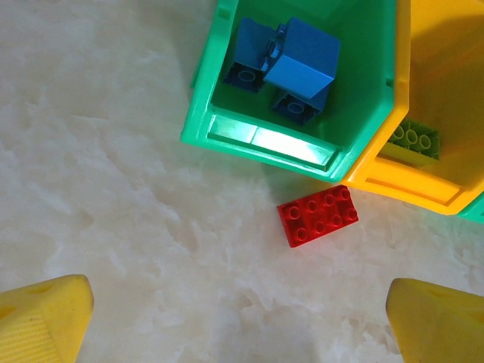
After a 400 millimeters push forward along its pointing axis, is the end effector still shy of the orange-yellow bin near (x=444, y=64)?
[a] No
[b] Yes
Answer: a
need to line up on the orange-yellow bin, how much each way
[a] 202 millimeters to the left, 50 millimeters down
[b] 202 millimeters to the left, 50 millimeters up
[c] 202 millimeters to the right, 50 millimeters up
[d] 202 millimeters to the right, 50 millimeters down
Answer: c
Do I correct left or right to get aligned with the red lego?
[a] right
[b] left
Answer: a
how much sideways and how much vertical for the gripper to target the green container near (x=231, y=120)
[a] 5 millimeters to the left, 26 millimeters down
[b] 5 millimeters to the left, 26 millimeters up
Answer: b
Going 260 millimeters along the direction the fingers point: short of the green container near (x=231, y=120) still?
[a] No
[b] Yes
Answer: a
Quick check: fingertips to the red lego, along the approach axis, how far?
[a] 41 millimeters
[b] 71 millimeters
[c] 124 millimeters
[d] 24 millimeters
Answer: c
